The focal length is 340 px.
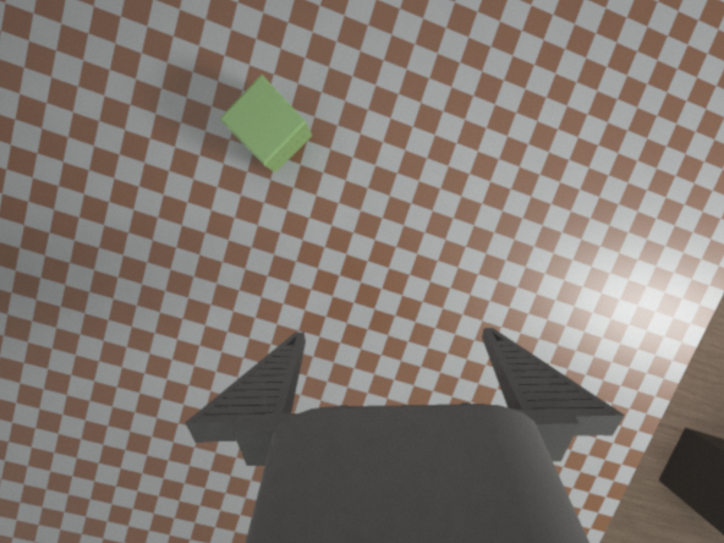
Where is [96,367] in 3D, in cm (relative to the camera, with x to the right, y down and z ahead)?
(-15.7, 5.7, 20.3)

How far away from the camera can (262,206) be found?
7.61 inches

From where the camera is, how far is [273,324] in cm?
20.4

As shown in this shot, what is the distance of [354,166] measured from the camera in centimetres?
19.2

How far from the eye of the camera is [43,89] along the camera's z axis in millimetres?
180

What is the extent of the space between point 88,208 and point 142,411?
122mm

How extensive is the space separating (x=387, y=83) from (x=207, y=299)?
15.7 cm

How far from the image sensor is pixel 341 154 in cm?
19.1

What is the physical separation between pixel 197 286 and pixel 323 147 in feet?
0.35

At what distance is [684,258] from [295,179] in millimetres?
242

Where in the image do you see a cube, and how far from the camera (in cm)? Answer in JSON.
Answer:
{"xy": [267, 124], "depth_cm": 16.0}

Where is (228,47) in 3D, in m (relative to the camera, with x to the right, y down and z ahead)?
(-0.070, -0.116, 0.180)

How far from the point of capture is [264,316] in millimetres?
203

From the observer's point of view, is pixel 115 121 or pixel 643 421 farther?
pixel 643 421

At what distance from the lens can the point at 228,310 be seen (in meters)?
0.20

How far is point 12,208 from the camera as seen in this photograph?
0.19 metres
